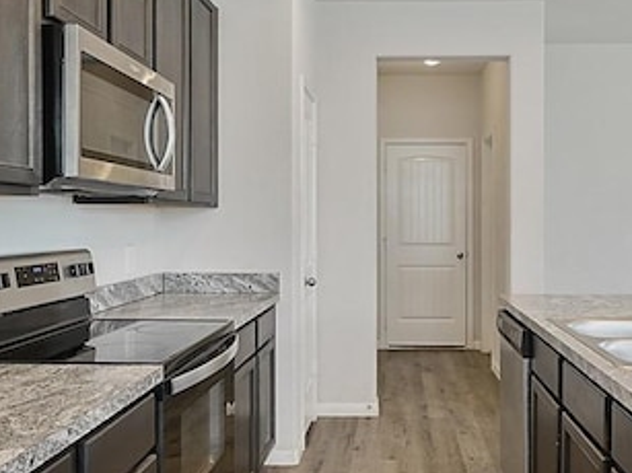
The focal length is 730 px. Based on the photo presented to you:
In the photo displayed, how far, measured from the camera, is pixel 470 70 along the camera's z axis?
6.94 meters

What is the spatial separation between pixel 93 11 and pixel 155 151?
0.55 m

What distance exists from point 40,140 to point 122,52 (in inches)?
21.6

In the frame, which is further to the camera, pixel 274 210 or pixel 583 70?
pixel 583 70

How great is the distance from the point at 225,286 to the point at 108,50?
6.15 feet

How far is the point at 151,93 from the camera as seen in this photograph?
254 centimetres

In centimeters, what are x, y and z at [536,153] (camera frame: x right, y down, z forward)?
(145, -55, 464)

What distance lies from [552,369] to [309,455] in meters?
1.92

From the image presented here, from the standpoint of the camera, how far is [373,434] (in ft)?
14.1

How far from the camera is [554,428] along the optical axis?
7.65 ft

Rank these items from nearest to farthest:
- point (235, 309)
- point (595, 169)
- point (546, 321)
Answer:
point (546, 321), point (235, 309), point (595, 169)

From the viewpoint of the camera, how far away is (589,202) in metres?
5.85

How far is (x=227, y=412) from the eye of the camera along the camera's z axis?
2.67m

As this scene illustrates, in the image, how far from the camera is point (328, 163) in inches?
186

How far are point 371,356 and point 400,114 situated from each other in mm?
3220

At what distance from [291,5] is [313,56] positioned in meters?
0.82

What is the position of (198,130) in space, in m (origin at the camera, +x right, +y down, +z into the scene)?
(-0.53, -0.49, 3.37)

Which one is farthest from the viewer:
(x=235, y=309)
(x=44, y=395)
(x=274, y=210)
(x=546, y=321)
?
(x=274, y=210)

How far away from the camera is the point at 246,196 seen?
3.82m

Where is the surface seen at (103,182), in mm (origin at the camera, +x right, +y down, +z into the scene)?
(-596, -156, 2115)

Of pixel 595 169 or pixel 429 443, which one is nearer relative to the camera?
pixel 429 443

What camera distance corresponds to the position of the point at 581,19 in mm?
5053

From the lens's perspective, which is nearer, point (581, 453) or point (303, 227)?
point (581, 453)
